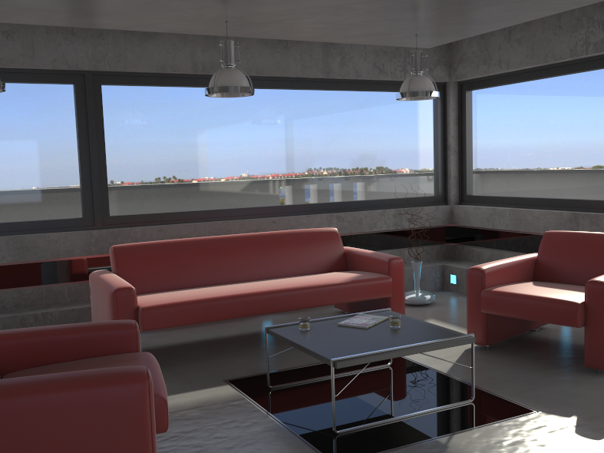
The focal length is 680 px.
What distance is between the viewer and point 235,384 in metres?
4.78

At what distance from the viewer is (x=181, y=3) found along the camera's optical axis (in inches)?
185

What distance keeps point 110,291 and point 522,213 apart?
4457 millimetres

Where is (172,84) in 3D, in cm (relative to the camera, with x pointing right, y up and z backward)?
(-129, 142, -683)

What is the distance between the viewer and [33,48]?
20.2 ft

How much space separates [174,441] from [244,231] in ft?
11.6

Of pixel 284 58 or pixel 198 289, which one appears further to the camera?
pixel 284 58

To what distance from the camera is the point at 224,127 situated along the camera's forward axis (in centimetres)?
715

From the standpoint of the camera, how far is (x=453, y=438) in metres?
3.70

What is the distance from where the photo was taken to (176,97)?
22.7 feet

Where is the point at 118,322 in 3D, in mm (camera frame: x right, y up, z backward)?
(-1030, -542, -3831)

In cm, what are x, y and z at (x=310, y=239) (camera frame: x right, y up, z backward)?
(8, -12, -662)

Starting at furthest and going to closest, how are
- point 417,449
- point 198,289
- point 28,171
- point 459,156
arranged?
point 459,156, point 28,171, point 198,289, point 417,449

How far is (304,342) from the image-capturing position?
421cm

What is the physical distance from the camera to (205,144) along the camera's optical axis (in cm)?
707

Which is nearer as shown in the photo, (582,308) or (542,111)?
(582,308)

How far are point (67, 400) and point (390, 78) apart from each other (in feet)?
19.5

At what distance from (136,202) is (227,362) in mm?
2226

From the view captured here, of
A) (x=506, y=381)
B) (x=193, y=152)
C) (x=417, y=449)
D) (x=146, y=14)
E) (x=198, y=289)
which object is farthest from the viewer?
(x=193, y=152)

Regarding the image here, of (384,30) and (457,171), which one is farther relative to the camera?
(457,171)

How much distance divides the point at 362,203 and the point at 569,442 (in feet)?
15.1

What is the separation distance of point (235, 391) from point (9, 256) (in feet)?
9.23

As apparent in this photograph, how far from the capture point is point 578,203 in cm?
680
